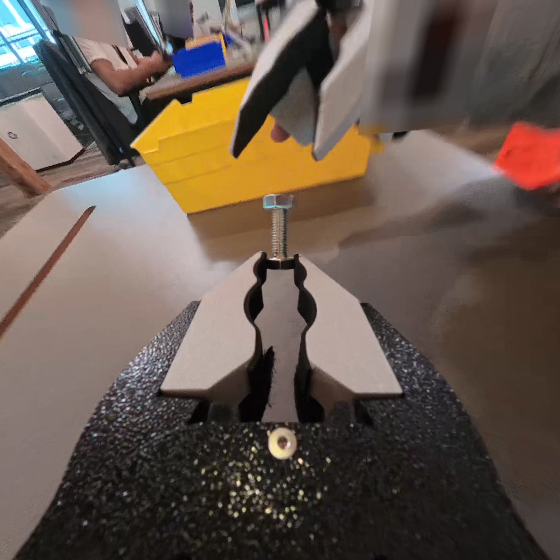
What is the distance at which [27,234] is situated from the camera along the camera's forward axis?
41.9 centimetres

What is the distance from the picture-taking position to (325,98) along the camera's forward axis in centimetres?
9.7

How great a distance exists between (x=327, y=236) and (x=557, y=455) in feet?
0.70

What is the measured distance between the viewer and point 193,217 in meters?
0.34

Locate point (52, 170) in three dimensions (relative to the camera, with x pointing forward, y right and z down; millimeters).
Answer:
(3243, -3143, -1508)

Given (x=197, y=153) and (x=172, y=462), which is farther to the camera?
(x=197, y=153)

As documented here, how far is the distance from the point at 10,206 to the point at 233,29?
321.6cm

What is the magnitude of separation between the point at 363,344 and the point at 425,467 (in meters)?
0.04

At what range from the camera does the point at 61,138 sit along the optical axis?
3224mm

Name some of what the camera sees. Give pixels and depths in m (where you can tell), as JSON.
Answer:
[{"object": "bolt", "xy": [278, 225], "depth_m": 0.131}, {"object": "nut", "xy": [280, 263], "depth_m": 0.131}, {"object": "bin", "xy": [242, 157]}, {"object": "table", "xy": [121, 272], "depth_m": 0.289}]

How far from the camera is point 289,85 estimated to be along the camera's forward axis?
0.14m

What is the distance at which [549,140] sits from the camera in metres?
1.03

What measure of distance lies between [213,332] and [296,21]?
18.2 cm

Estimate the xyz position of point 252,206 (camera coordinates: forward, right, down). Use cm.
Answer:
(32.9, -3.8, -10.3)

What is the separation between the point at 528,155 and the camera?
3.610ft

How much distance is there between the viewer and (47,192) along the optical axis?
2.64m

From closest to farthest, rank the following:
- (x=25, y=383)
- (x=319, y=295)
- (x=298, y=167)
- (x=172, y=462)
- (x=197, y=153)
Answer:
(x=172, y=462) → (x=319, y=295) → (x=25, y=383) → (x=197, y=153) → (x=298, y=167)

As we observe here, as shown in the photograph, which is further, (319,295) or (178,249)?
(178,249)
